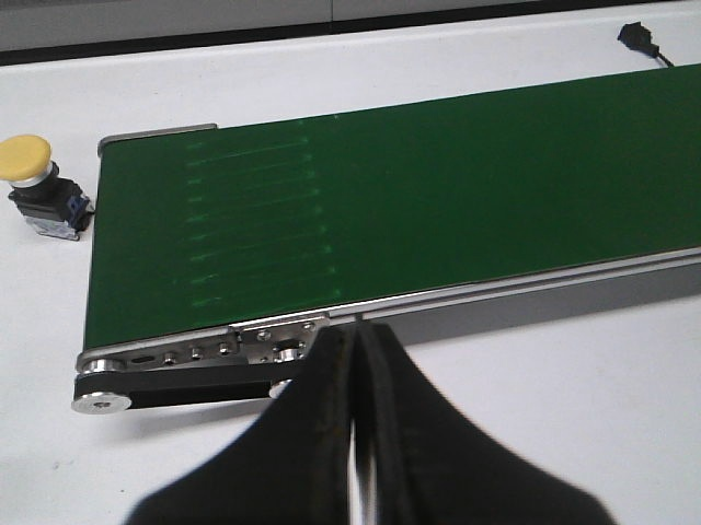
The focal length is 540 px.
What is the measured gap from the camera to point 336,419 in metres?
0.076

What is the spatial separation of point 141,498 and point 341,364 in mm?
255

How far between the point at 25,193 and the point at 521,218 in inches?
12.72

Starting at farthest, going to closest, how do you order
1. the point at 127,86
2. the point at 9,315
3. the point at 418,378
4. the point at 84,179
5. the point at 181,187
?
the point at 127,86 > the point at 84,179 > the point at 9,315 > the point at 181,187 > the point at 418,378

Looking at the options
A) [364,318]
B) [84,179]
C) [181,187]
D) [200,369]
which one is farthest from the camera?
[84,179]

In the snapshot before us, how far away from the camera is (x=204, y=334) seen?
0.284 meters

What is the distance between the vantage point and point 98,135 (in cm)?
46.2

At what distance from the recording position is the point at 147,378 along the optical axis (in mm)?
276

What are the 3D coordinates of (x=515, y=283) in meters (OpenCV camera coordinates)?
(0.093, 0.026, 0.307)

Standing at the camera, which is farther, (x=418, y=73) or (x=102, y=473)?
(x=418, y=73)

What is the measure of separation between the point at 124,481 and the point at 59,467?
4.0 cm

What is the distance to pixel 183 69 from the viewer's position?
1.672 feet

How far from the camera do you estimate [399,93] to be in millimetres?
493

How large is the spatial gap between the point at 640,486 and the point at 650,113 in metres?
0.243

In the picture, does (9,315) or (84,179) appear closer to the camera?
(9,315)

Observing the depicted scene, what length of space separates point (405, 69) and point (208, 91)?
18.5 cm

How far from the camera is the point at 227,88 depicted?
496 mm

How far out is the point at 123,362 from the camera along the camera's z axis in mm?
282

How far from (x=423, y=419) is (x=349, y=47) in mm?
504

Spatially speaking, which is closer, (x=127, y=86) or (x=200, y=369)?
(x=200, y=369)

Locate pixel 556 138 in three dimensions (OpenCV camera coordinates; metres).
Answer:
(0.139, -0.068, 0.367)

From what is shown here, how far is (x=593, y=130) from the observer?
371mm

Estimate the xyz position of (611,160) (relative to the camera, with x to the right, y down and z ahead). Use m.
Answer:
(0.171, -0.051, 0.355)
